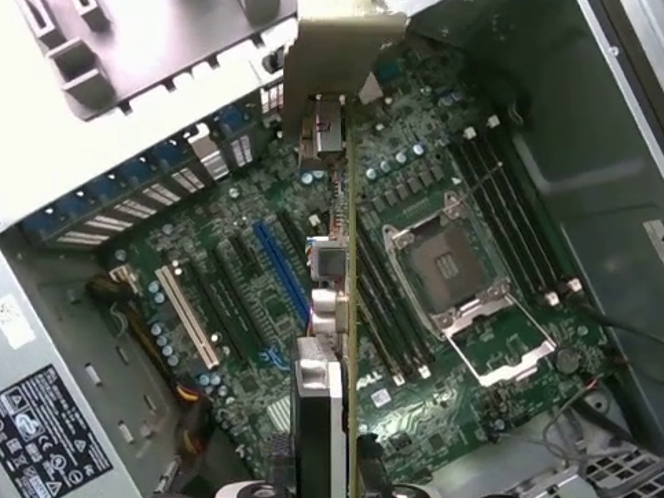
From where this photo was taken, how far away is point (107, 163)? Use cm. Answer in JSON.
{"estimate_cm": 26.8}
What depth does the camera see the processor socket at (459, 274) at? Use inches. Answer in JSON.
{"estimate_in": 17.2}
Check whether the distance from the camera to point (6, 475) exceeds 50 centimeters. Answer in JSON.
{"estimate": false}
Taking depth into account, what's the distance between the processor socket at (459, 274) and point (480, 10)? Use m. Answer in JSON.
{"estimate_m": 0.191}
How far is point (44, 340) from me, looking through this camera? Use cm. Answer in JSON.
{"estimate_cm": 26.7}
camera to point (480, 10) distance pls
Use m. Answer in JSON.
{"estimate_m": 0.337}
